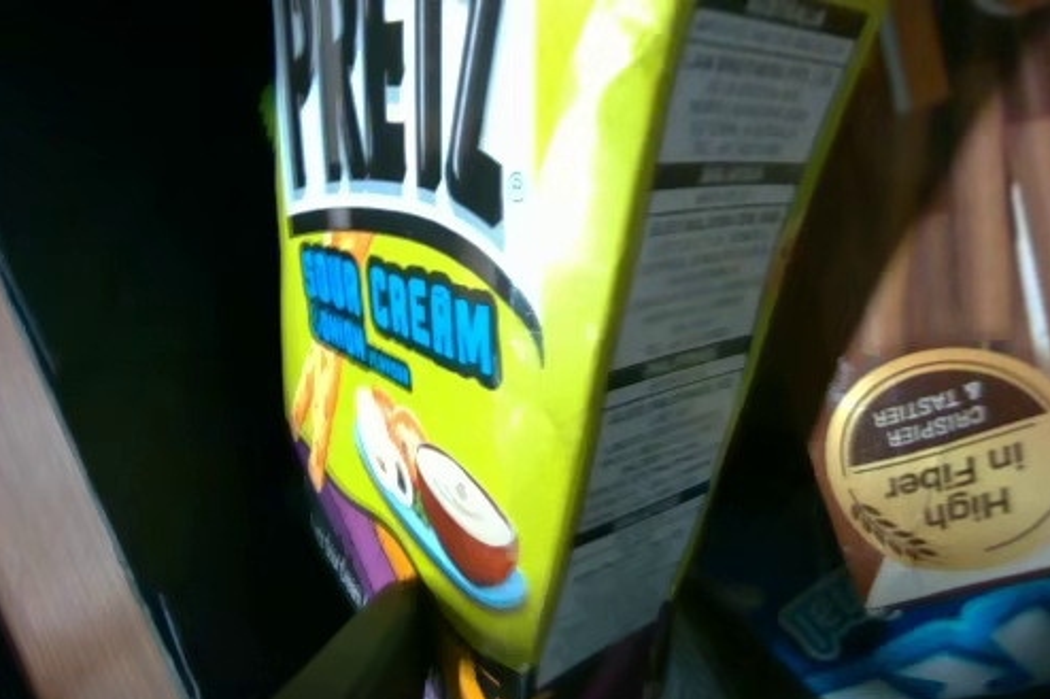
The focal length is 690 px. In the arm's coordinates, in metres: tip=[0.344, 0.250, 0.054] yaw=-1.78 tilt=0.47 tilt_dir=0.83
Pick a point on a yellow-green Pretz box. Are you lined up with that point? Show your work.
Yellow-green Pretz box: pixel (551, 156)
Spot straight below the gripper: (532, 632)
Offset right in the image ~ 0.012 m
Offset up in the image ~ 0.060 m
Image right, in the arm's axes = (cos(yaw), sin(yaw)) = (cos(-1.78), sin(-1.78)) = (-0.208, -0.978)
Image up, in the arm's axes = (-sin(yaw), cos(yaw)) = (0.978, -0.208)
Move = offset right * image right + offset up * image up = 0.012 * (-0.208, -0.978) + 0.060 * (0.978, -0.208) = (0.056, -0.024) m
Goal = tip + move = (0.344, 0.250) + (0.056, -0.024) = (0.400, 0.226) m
Distance to move = sqrt(0.056**2 + (-0.024)**2) = 0.061 m
Lined up (within 0.02 m)? 0.061 >= 0.02, so no
